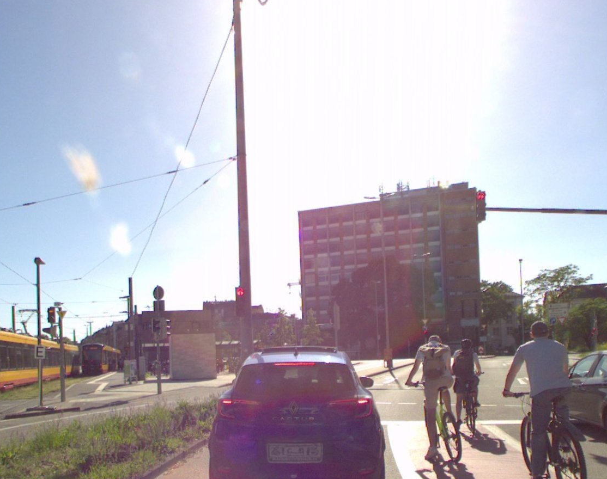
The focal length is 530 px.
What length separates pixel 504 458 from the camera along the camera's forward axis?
23.4 ft

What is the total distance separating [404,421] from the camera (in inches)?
429

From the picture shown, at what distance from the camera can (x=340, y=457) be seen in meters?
4.69

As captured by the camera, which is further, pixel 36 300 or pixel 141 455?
pixel 36 300

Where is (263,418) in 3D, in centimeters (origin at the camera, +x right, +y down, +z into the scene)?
(-41, 169, 485)

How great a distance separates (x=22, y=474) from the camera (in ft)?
18.2

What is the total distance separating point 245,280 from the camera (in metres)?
14.5

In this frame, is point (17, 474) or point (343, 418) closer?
point (343, 418)

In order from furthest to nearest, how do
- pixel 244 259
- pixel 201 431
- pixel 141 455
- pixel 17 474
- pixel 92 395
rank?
pixel 92 395 > pixel 244 259 > pixel 201 431 > pixel 141 455 > pixel 17 474

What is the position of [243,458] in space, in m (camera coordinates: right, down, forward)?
(-0.60, 2.05, 4.73)

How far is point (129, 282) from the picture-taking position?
120 ft

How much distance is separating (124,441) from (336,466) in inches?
161

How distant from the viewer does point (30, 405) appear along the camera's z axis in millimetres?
17397

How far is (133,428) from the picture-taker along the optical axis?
859 centimetres

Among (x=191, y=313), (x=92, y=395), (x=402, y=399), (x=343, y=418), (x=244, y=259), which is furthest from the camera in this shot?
(x=191, y=313)

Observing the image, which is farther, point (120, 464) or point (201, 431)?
point (201, 431)

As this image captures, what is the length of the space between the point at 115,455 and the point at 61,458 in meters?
0.76

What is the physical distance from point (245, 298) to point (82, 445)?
8315 mm

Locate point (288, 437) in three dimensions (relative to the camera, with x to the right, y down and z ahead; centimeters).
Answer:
(-17, 184, 478)

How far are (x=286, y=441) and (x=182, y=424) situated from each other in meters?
4.67

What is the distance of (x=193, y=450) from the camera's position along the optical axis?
7542 mm

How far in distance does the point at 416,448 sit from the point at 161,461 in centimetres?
388

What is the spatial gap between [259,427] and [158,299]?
18.3 m
